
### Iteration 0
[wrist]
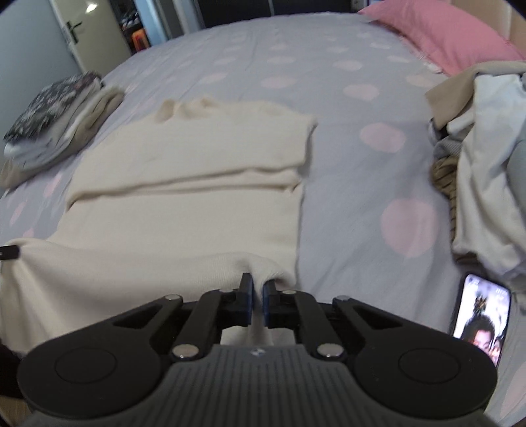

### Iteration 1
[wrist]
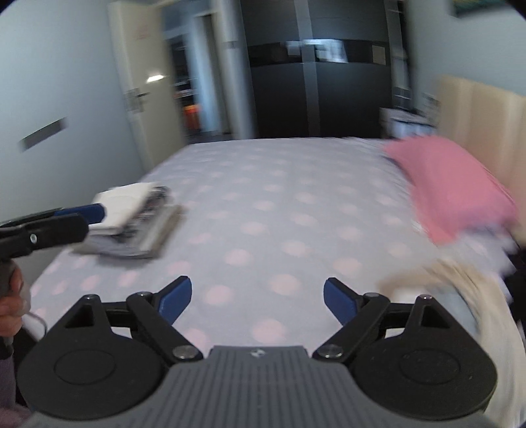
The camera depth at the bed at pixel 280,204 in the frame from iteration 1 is 98.8 centimetres.
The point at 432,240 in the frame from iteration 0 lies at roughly 20.6 centimetres from the camera.
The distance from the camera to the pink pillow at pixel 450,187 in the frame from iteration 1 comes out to 71.5 centimetres.
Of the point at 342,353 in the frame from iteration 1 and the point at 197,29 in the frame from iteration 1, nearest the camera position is the point at 342,353 in the frame from iteration 1.
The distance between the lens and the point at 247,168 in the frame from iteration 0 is 28.7 centimetres.
